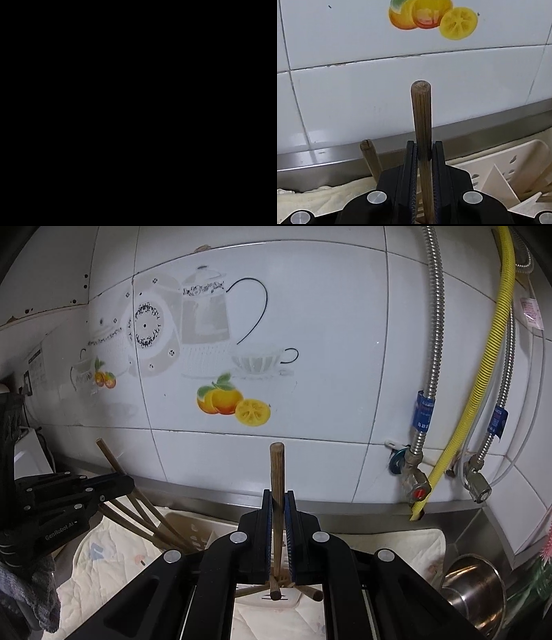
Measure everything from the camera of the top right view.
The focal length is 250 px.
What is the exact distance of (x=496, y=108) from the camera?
359mm

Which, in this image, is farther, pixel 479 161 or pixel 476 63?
pixel 476 63

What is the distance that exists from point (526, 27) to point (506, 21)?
0.041 m

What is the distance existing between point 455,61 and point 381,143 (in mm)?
133

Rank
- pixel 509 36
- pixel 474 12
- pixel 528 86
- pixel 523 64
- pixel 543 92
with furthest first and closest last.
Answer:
pixel 543 92 > pixel 528 86 > pixel 523 64 > pixel 509 36 > pixel 474 12

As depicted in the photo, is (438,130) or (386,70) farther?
(438,130)

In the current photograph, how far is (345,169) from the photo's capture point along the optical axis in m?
0.284

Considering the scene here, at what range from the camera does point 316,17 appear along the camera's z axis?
0.193 metres

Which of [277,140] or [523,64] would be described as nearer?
[277,140]

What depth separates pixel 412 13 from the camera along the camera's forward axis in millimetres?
223

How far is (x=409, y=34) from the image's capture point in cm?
23.6

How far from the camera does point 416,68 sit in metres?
0.265

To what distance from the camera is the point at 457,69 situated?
0.938 ft

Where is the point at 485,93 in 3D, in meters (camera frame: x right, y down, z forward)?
(0.098, -0.024, 0.331)

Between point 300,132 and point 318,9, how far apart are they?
144 millimetres

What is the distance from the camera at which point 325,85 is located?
0.785 feet

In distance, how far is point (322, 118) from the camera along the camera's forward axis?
0.264 meters

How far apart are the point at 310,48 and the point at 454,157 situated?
0.236 metres

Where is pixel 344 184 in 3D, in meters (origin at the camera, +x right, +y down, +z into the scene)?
(-0.085, 0.090, 0.287)

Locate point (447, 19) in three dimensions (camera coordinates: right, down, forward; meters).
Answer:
(0.033, -0.094, 0.238)

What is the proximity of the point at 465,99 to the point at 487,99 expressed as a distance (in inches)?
1.53

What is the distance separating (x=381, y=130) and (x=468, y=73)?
0.416 ft

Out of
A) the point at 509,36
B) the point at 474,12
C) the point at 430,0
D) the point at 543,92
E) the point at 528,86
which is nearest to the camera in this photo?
the point at 430,0
